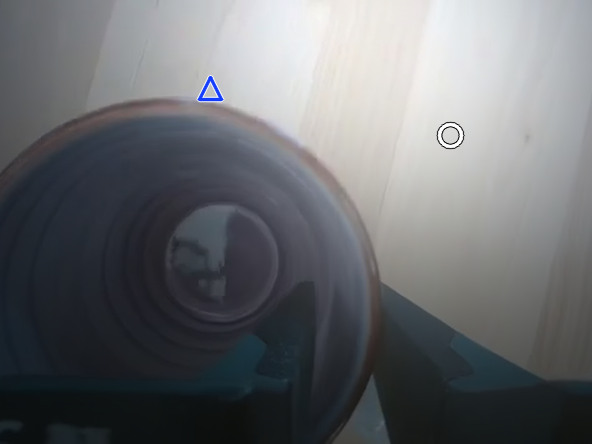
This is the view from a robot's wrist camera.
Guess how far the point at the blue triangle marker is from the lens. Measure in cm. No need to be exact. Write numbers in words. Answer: Eighteen centimetres.
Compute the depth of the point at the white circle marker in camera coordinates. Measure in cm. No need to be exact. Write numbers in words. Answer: Nineteen centimetres.
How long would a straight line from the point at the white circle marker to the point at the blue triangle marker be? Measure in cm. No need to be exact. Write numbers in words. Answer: Twelve centimetres.
